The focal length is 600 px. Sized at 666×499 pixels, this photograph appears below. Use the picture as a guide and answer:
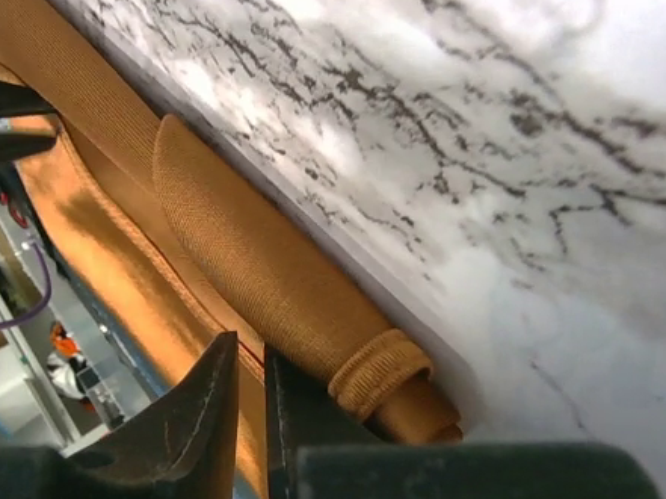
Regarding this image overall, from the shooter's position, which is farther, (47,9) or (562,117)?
(47,9)

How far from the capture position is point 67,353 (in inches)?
85.72

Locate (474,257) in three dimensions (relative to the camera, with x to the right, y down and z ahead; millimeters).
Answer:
(19, 1, 81)

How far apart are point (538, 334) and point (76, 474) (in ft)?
0.197

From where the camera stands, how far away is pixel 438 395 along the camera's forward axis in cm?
10.2

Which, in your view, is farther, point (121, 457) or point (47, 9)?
point (47, 9)

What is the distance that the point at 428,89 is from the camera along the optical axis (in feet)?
0.236

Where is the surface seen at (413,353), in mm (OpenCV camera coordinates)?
(13, 17, 97)

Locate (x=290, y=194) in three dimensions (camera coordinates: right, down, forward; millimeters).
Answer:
(-8, -10, 111)

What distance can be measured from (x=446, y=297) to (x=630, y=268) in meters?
0.031

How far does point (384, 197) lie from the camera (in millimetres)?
90

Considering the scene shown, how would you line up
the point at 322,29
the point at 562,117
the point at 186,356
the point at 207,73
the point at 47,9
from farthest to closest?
the point at 186,356 → the point at 47,9 → the point at 207,73 → the point at 322,29 → the point at 562,117

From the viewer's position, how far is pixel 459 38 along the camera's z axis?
0.065m

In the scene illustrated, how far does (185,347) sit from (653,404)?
0.171m

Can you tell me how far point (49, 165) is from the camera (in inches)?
9.73

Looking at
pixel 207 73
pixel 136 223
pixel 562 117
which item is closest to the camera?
pixel 562 117

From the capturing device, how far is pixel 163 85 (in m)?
0.132

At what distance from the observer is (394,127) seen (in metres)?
0.080

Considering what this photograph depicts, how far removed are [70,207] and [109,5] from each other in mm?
132

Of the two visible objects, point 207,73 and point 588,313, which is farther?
point 207,73

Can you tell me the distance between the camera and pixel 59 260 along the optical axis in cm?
46.6

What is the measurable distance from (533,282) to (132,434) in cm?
5.8

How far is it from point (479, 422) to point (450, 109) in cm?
5.5
